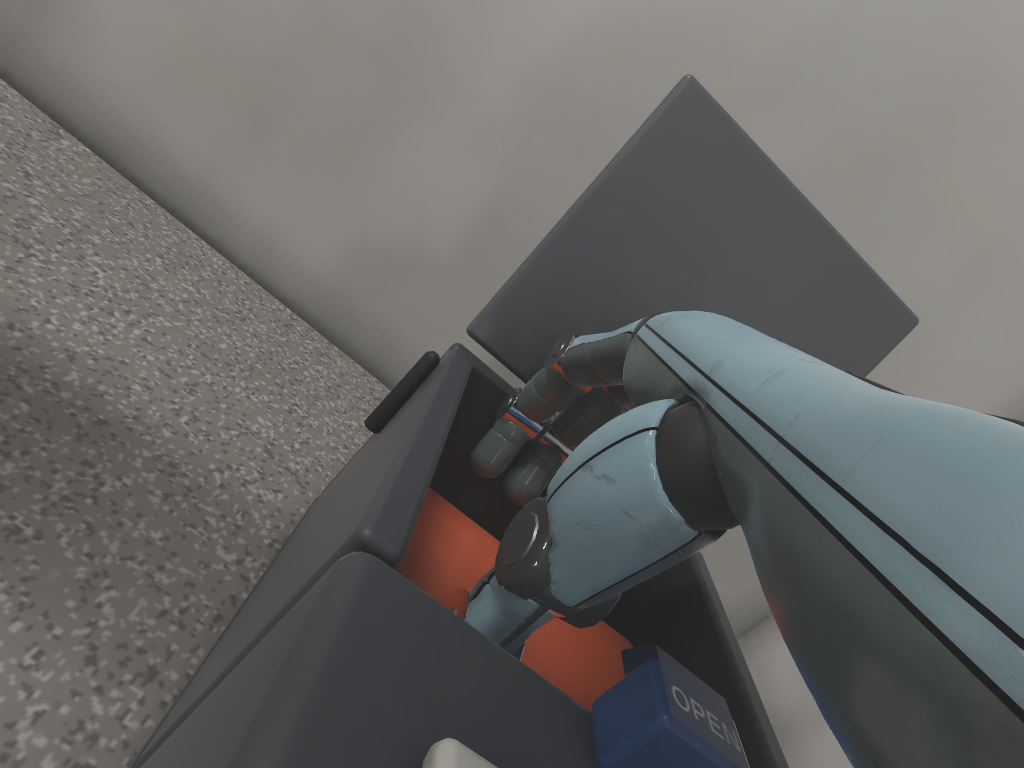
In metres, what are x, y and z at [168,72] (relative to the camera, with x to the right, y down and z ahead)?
(-0.223, -0.203, 0.374)

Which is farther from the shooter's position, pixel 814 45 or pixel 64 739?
pixel 814 45

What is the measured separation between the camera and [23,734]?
0.488 ft

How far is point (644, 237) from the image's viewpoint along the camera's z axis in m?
0.240

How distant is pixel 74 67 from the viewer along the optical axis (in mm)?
376

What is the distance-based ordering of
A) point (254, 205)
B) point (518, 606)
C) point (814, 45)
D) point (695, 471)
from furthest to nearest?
point (254, 205)
point (814, 45)
point (518, 606)
point (695, 471)

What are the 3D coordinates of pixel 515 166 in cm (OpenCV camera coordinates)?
(0.2, -14.5, 38.3)

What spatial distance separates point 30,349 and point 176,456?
0.070 metres

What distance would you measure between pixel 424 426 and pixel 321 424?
191 mm

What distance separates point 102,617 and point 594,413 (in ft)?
0.586

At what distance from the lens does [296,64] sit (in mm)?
369

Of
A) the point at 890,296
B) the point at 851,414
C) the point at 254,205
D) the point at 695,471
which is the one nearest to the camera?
the point at 851,414

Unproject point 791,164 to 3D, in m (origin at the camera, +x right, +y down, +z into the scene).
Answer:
(0.182, -0.143, 0.374)

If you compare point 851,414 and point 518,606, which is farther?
point 518,606

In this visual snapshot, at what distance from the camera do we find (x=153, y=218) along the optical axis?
14.69 inches

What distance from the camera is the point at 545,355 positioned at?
24.9 cm

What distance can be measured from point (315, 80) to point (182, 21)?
0.088 metres

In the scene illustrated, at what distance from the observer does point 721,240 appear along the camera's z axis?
242 mm

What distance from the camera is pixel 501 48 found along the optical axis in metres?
0.359

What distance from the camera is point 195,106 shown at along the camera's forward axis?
0.380 meters

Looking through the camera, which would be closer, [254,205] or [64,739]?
[64,739]

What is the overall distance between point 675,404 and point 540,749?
0.070 meters

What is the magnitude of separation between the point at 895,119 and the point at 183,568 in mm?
456
